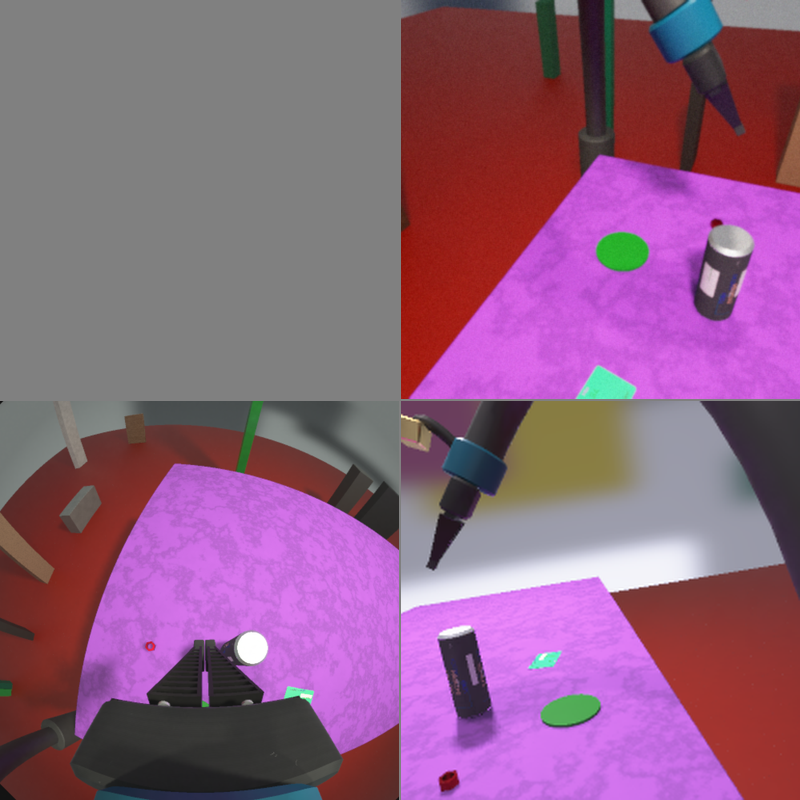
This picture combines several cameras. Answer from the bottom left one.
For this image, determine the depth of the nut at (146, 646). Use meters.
0.345 meters from the camera.

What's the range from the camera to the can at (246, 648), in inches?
9.1 inches.

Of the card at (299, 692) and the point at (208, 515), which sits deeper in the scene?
The point at (208, 515) lies farther out.

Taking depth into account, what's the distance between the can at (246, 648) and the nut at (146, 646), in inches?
Approximately 8.3 inches.

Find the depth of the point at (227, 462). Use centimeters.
Roughly 172.2 centimeters.

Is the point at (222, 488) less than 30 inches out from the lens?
yes

